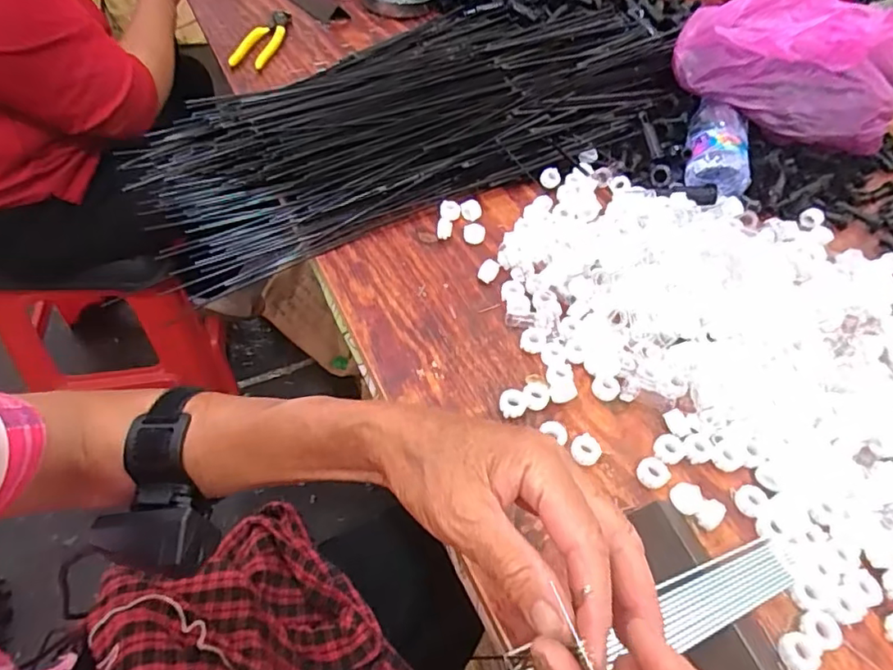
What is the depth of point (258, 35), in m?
0.839
